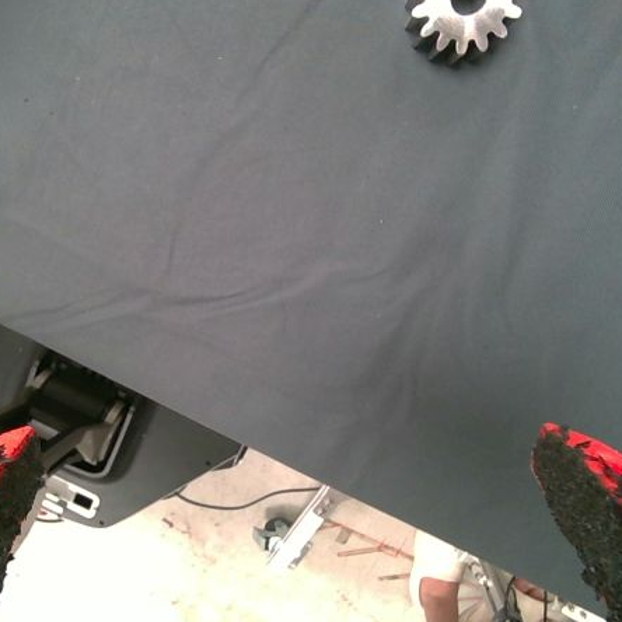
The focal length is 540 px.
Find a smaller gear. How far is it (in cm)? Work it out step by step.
Position in the image: (455, 9)
Edges: (411, 18), (516, 18)
Span in the image = 516 − 411 = 105 px
Physical span ≈ 4.9 cm
Distance = focal length × physical span ÷ span in the image = 540 × 4.9 ÷ 105 = 25.2 cm
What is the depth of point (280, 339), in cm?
33.4
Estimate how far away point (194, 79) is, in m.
0.30
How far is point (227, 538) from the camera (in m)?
1.33
